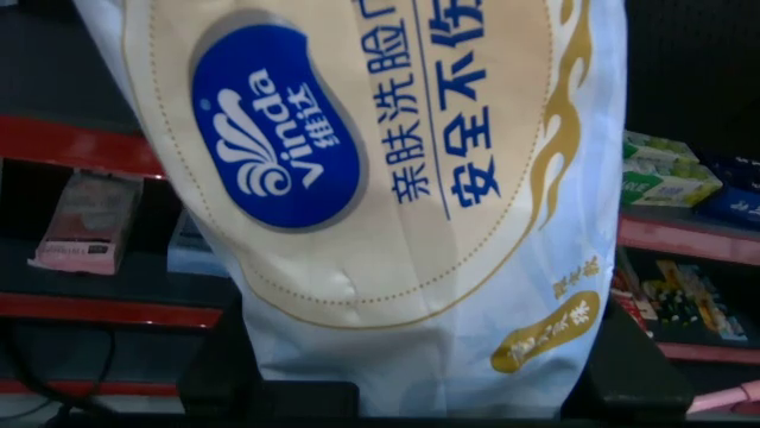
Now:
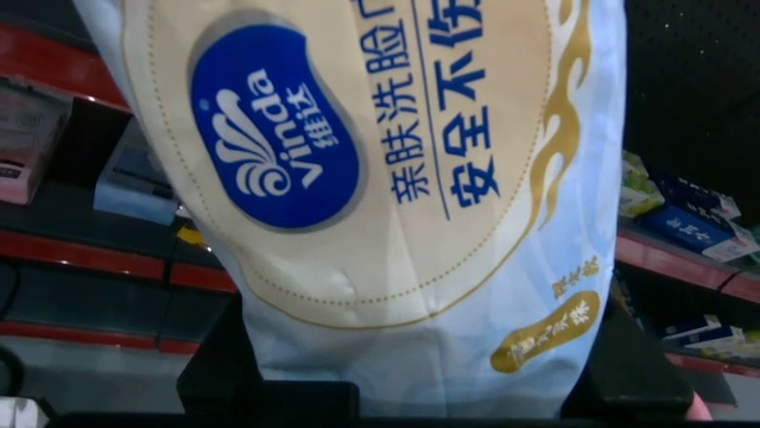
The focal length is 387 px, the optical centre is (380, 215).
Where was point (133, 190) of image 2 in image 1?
[199, 250]
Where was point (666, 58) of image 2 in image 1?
[697, 38]
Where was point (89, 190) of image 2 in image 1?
[162, 256]
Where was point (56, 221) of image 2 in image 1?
[138, 287]
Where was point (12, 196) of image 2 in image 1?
[103, 269]
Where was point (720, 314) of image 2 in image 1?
out of view
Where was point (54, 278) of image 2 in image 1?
[142, 339]
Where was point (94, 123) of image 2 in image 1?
[160, 198]
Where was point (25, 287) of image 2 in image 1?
[119, 349]
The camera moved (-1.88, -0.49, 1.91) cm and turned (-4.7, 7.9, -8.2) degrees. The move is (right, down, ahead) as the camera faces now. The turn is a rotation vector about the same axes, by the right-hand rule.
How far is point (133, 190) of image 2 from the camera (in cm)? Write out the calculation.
Match in image 1: (199, 250)
Lens distortion: small
With the camera's turn undone = (199, 250) rotated by (4.7, -7.9, 8.2) degrees = (128, 188)
Shift in x = 128 − 133 = -5 px, too small to triangulate
Estimated depth ≈ 62.6 cm
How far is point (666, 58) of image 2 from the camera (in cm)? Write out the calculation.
Match in image 1: (697, 38)
Lens distortion: small
With the camera's turn undone = (697, 38) rotated by (4.7, -7.9, 8.2) degrees = (647, 59)
Shift in x = 647 − 666 = -19 px
Pixels from centre = 647 − 380 = 267 px
Depth = (focal length × move right − pixels from centre × move ahead) / shift = (387 × (-1.88) − 267 × 1.91) / (-19) = (-727.56 − 509.97) / (-19) = -1237.53 / (-19) = 65.1 cm
